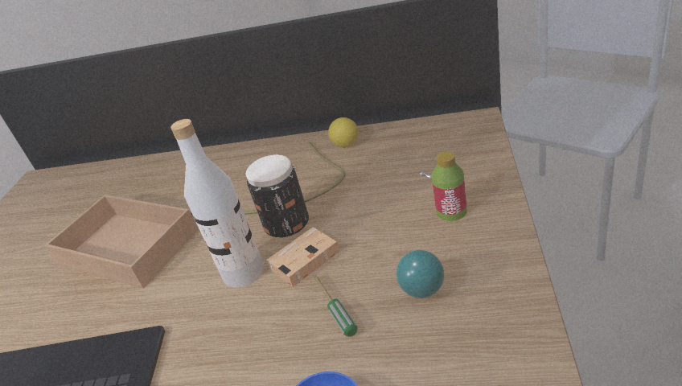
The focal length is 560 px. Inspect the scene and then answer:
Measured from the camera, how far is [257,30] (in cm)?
123.4

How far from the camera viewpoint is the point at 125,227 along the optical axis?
1.16 m

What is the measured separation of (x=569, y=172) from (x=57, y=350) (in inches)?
81.59

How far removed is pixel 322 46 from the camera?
124.4cm

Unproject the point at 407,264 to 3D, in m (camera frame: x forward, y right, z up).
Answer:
(0.820, 0.097, -0.105)

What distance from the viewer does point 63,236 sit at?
1.11 m

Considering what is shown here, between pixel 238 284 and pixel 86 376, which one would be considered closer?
pixel 86 376

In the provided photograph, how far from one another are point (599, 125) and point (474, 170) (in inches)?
36.67

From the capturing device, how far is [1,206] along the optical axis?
53.23 inches

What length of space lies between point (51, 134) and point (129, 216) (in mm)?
447

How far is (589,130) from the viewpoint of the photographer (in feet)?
5.86

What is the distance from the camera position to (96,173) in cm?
138.9

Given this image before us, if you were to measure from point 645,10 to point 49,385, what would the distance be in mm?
1892

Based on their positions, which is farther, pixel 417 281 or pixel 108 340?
pixel 108 340

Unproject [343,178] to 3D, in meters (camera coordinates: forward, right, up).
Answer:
(1.145, 0.004, 0.029)

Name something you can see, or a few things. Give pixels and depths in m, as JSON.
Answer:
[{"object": "bottle", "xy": [218, 212], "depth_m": 0.861}, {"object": "jar", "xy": [277, 195], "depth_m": 0.975}, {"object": "box", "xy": [302, 256], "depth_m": 0.947}]

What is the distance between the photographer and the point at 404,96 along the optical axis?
130.2 cm

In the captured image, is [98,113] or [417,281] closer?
[417,281]
